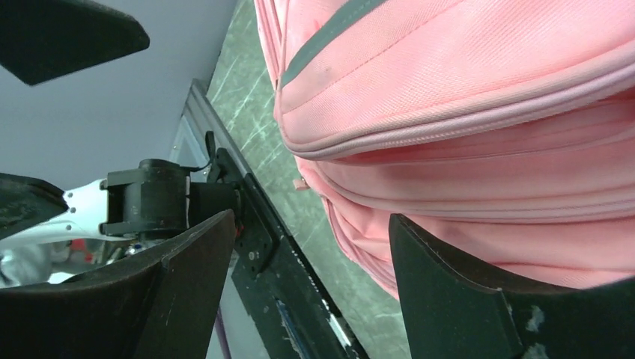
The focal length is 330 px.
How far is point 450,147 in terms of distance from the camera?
0.146 m

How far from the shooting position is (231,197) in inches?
16.23

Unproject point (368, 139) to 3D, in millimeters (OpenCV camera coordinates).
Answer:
(19, -16, 133)

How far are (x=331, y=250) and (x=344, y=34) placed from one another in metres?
0.213

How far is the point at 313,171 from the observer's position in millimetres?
247

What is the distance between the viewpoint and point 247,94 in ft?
1.497

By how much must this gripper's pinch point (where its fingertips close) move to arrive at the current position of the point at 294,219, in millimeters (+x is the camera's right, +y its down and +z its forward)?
(-26, 27, 208)

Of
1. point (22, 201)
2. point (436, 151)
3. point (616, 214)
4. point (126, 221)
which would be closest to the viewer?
point (22, 201)

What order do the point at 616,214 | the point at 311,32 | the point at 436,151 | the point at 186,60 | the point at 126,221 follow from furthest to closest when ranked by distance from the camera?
the point at 186,60 > the point at 126,221 > the point at 311,32 > the point at 436,151 > the point at 616,214

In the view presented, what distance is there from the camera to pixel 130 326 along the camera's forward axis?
69mm

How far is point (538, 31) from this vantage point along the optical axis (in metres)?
0.085

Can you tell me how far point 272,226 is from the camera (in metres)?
0.385

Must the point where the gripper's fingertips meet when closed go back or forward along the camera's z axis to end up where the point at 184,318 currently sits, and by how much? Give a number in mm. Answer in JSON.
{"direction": "back", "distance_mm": 54}

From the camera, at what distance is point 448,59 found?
106 millimetres

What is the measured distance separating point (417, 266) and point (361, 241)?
107 mm

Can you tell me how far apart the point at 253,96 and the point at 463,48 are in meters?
0.376

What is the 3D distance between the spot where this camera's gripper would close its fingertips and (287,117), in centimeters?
7.3

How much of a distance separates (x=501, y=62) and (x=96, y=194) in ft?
1.256

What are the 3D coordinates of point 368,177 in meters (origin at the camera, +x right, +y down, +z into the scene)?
(0.026, 0.000, 0.193)

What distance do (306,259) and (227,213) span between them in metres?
0.212

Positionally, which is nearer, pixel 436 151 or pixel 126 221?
pixel 436 151

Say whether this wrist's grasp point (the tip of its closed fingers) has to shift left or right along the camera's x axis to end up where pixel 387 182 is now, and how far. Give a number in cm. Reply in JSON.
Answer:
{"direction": "right", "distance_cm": 4.2}

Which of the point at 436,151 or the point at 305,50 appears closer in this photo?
the point at 436,151

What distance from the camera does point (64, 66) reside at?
159 mm

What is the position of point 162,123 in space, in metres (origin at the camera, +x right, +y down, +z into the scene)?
(-0.310, -0.105, 0.624)

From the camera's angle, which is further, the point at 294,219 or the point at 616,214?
the point at 294,219

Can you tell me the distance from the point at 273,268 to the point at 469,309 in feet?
1.095
